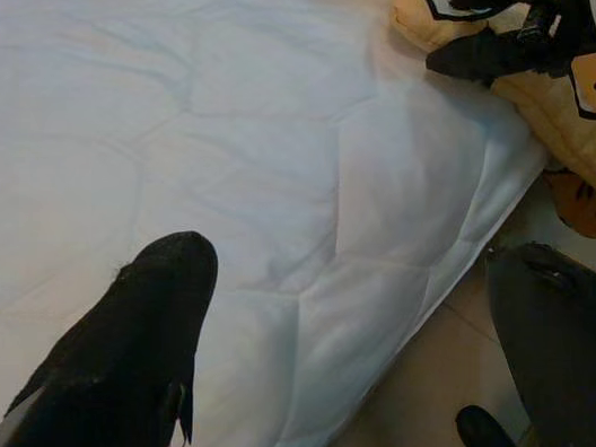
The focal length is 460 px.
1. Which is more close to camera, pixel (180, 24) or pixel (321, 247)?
Pixel (321, 247).
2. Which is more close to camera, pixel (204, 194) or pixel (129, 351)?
Pixel (129, 351).
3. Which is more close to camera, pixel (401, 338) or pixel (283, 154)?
Pixel (283, 154).
